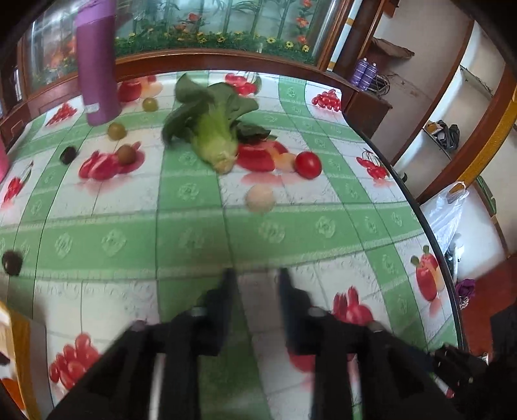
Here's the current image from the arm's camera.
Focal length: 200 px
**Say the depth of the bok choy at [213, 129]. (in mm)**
176

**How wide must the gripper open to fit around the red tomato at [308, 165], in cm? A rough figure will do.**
3

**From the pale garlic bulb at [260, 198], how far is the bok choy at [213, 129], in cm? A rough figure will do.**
8

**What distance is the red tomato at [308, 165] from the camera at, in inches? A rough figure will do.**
8

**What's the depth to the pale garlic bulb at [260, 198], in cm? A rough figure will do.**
19

